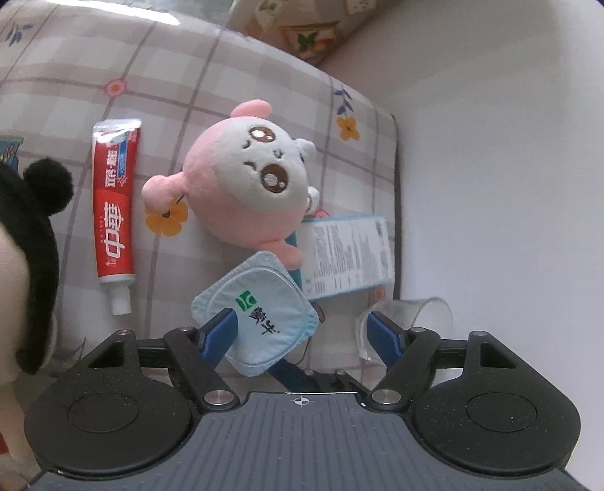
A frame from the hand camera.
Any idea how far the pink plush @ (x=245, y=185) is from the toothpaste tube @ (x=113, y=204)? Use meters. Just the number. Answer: 0.094
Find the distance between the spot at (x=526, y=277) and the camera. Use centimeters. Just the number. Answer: 20.4
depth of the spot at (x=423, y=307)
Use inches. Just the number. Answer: 8.9
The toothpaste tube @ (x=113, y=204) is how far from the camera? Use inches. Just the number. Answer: 6.2
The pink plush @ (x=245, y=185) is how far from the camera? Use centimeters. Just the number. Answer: 15.9
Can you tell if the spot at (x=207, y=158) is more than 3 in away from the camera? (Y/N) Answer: Y
